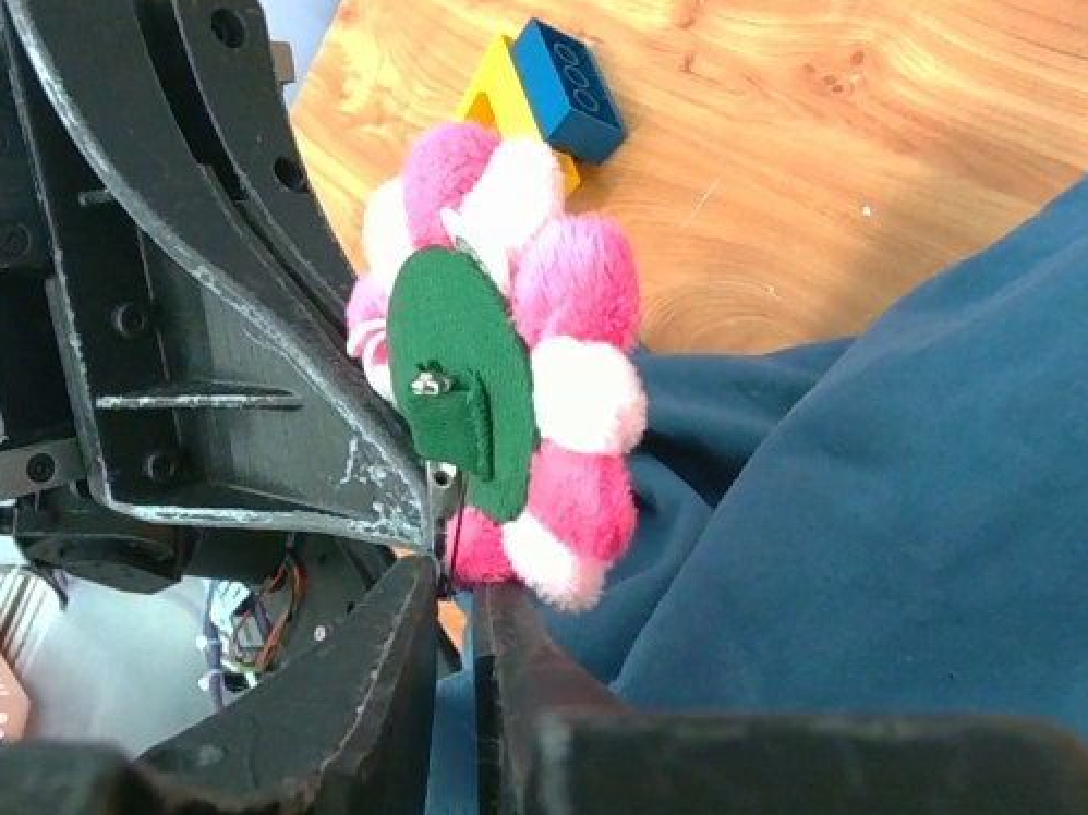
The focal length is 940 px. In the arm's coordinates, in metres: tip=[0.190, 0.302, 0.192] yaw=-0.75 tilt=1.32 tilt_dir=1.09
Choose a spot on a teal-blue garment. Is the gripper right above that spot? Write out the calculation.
Teal-blue garment: at (1021, 504)
Going straight down, the gripper lands at: (620, 609)
Error right in the image ≈ 0.061 m
Error up in the image ≈ 0.016 m
Image right, in the arm's axes = (cos(yaw), sin(yaw)) = (cos(-0.75), sin(-0.75)) = (0.732, -0.682)
Image up, in the arm's axes = (-sin(yaw), cos(yaw)) = (0.682, 0.732)
Move = error right * image right + error up * image up = 0.061 * (0.732, -0.682) + 0.016 * (0.682, 0.732) = (0.056, -0.030) m
Target = tip + move = (0.190, 0.302) + (0.056, -0.030) = (0.246, 0.272) m
Length of the move = sqrt(0.056^2 + (-0.030)^2) = 0.064 m
Lined up (within 0.02 m)? 0.064 >= 0.02, so no
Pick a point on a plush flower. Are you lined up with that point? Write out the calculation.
Plush flower: at (469, 203)
Going straight down, the gripper lands at: (620, 609)
Error right in the image ≈ 0.032 m, ignoring height (the point only appears left of the landing spot because of the viewpoint)
Error up in the image ≈ 0.042 m
Image right, in the arm's axes = (cos(yaw), sin(yaw)) = (cos(-0.75), sin(-0.75)) = (0.732, -0.682)
Image up, in the arm's axes = (-sin(yaw), cos(yaw)) = (0.682, 0.732)
Move = error right * image right + error up * image up = 0.032 * (0.732, -0.682) + 0.042 * (0.682, 0.732) = (0.052, 0.009) m
Target = tip + move = (0.190, 0.302) + (0.052, 0.009) = (0.242, 0.311) m
Length of the move = sqrt(0.052^2 + 0.009^2) = 0.053 m
Lined up (within 0.02 m)? 0.053 >= 0.02, so no
